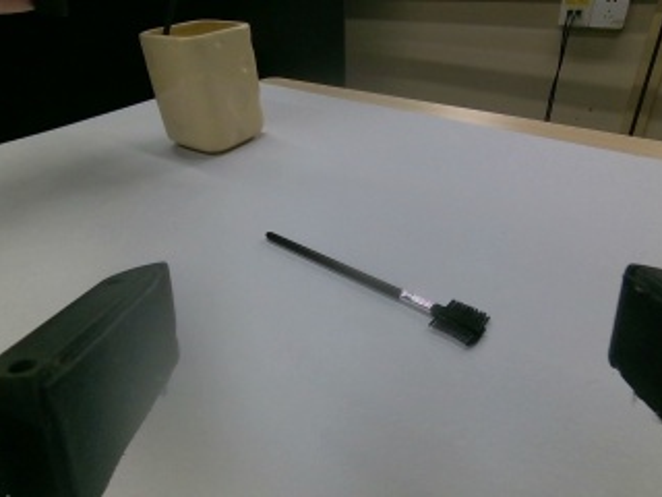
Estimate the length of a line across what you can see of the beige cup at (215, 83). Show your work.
Physical size ≈ 10.0 cm
Edges: (155, 96), (256, 76)
Apparent size = √((256 − 155)² + (96 − 76)²) = 103 px
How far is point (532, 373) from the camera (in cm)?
20.7
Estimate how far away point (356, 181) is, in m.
0.38
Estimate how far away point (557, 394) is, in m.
0.20
